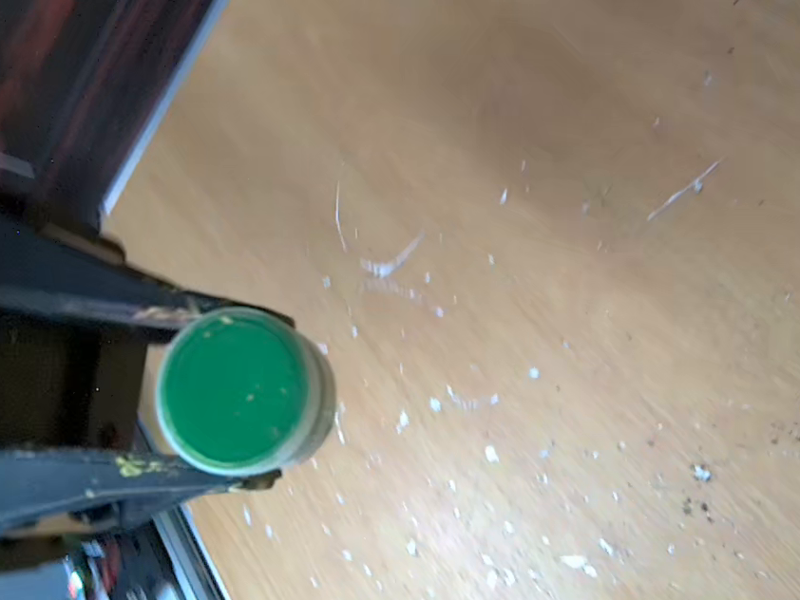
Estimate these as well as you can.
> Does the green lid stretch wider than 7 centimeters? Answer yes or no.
No.
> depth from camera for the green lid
13 centimeters.
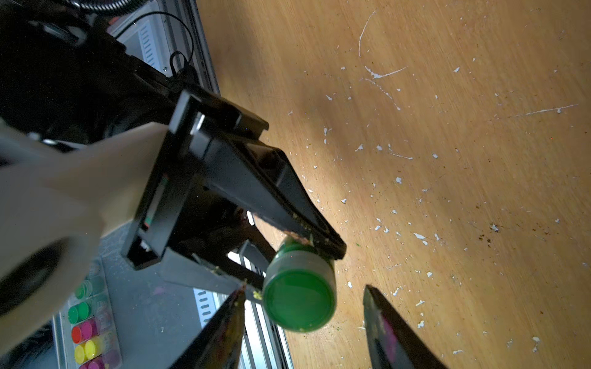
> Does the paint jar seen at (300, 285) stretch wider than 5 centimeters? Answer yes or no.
No.
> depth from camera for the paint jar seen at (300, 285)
9 centimeters.
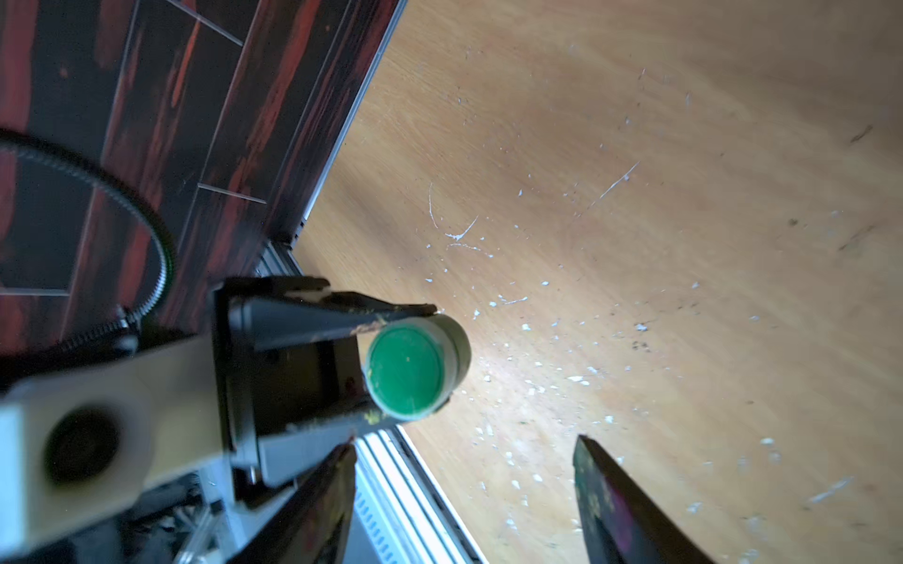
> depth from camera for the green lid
11 centimeters.
